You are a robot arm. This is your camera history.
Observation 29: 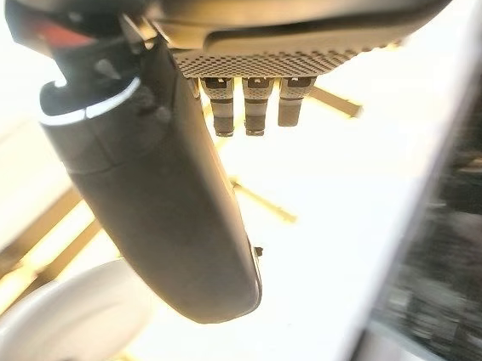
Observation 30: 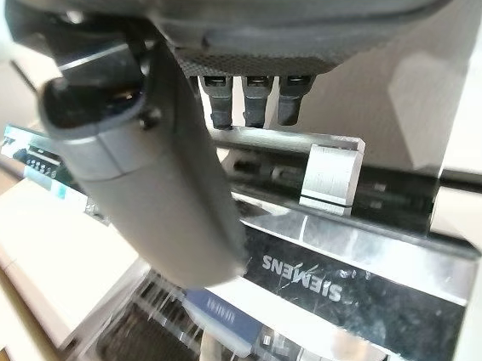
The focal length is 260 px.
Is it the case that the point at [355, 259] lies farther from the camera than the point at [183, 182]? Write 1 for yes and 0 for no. 1
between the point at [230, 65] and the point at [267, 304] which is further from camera the point at [267, 304]
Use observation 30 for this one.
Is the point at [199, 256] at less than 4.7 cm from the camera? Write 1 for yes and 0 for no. 0
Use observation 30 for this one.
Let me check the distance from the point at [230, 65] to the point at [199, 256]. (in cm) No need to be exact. ~6 cm
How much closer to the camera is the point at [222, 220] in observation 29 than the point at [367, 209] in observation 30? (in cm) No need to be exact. 4 cm
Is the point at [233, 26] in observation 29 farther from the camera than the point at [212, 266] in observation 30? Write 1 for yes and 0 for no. 0
